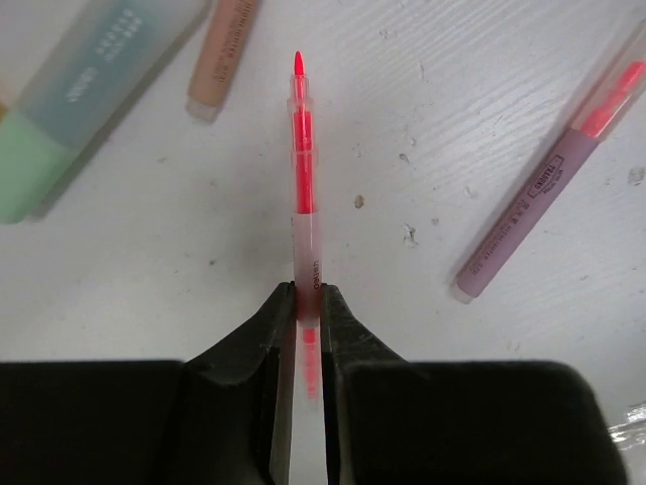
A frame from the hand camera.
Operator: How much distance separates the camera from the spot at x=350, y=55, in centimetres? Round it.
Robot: 13 cm
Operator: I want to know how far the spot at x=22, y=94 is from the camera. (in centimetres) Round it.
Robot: 13 cm
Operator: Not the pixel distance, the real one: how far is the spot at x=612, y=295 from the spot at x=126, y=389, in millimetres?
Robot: 209 mm
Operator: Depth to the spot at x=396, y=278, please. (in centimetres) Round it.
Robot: 18 cm
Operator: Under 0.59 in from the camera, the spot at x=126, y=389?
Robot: no
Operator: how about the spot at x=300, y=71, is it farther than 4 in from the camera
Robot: yes
